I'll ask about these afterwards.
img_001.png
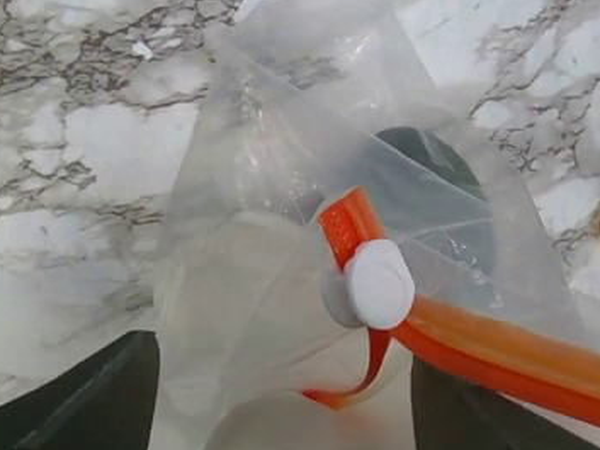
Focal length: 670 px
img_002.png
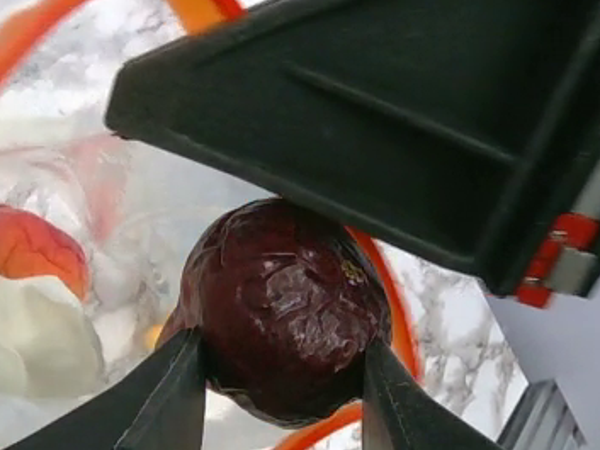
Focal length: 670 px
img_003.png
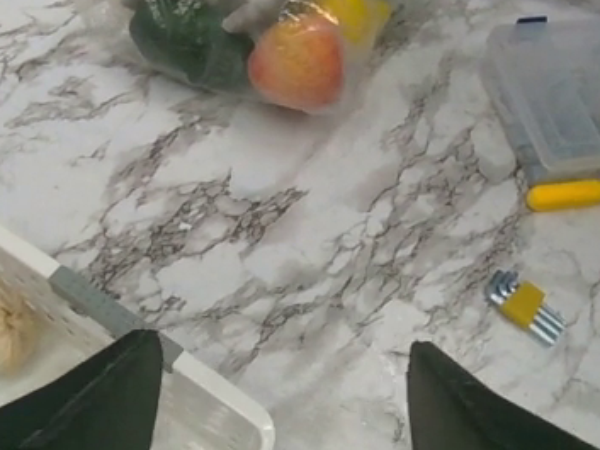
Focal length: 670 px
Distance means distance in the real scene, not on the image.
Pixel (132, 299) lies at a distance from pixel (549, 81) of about thirty-five centimetres.
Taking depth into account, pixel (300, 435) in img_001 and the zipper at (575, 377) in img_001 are eight centimetres apart.
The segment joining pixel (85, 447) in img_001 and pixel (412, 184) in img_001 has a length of twenty-four centimetres.
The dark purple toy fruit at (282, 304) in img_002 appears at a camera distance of thirteen centimetres.
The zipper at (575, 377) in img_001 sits eleven centimetres from the camera.
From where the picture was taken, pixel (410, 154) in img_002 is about fourteen centimetres away.
